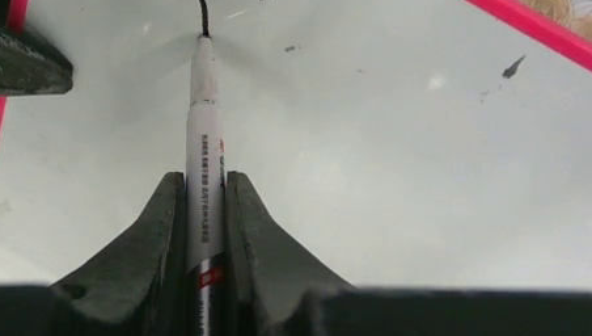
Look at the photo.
Of the two, the spot at pixel column 85, row 151 and the spot at pixel column 222, row 201, which one is farther back? Reply in plain English.
=> It would be the spot at pixel column 85, row 151.
How far from the camera would you say the spot at pixel column 453, row 189 is? Reply in plain English.
=> Depth: 0.21 metres.
From where this photo was taken, how far away is the spot at pixel column 121, row 239? Reply in plain English.
=> About 0.10 metres.
the depth at the spot at pixel column 591, row 1? Reply in plain English.
=> I'd estimate 0.43 metres.
When you look at this picture and think about how far things are from the camera, which would you say is nearer, the spot at pixel column 567, row 248 or the spot at pixel column 110, row 49? Reply in plain English.
=> The spot at pixel column 110, row 49 is the nearer one.
If you measured straight from the spot at pixel column 110, row 49 to the spot at pixel column 222, row 201 with a ruler, what would you get? Reply in plain English.
=> It comes to 0.08 metres.
Measure how far the spot at pixel column 85, row 151 and the spot at pixel column 121, row 239 are from each other. Reply in plain English.
=> Best guess: 0.13 metres.
how far between the spot at pixel column 567, row 248 and the spot at pixel column 453, row 189
Reply in plain English.
=> About 0.05 metres.
